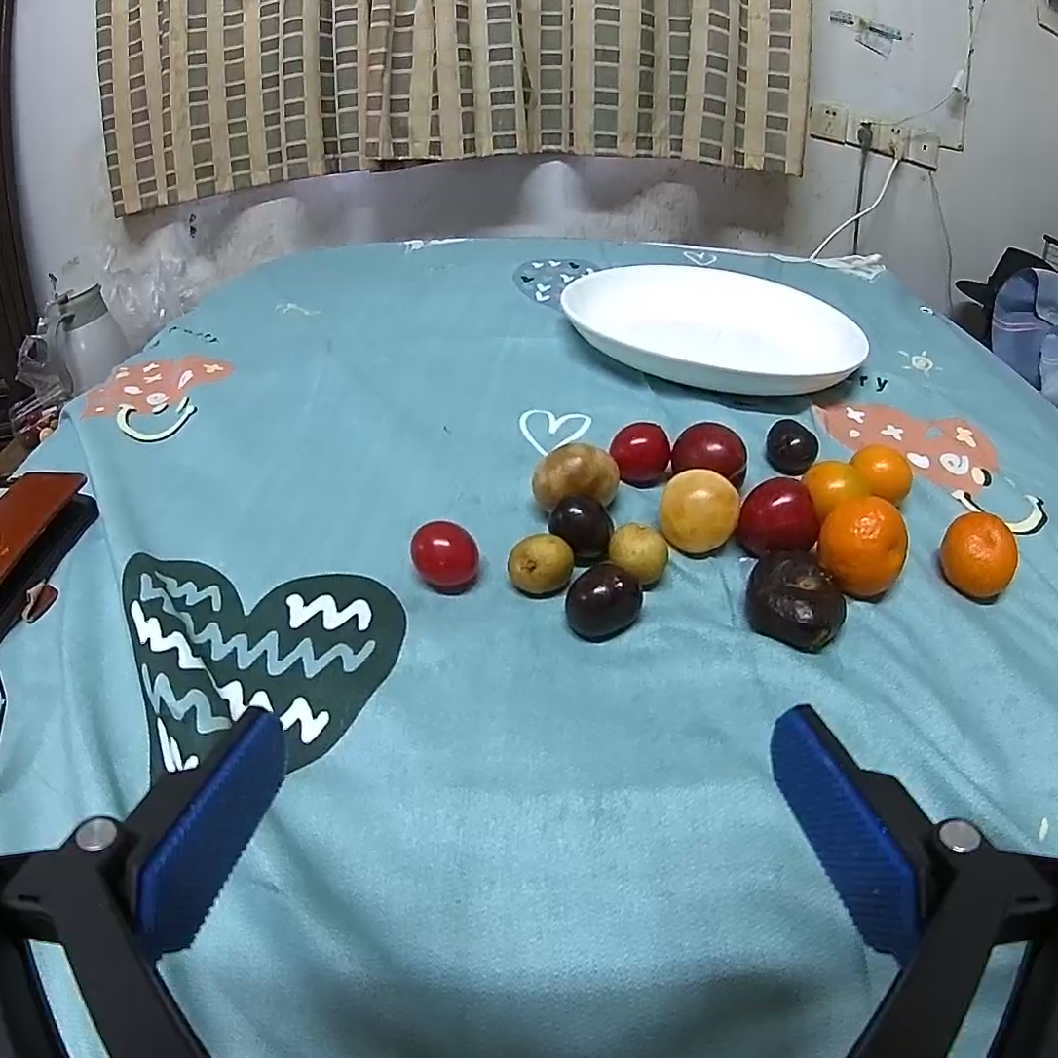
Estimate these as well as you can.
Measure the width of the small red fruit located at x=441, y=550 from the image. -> It's about 3 centimetres across.
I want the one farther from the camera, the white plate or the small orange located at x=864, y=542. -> the white plate
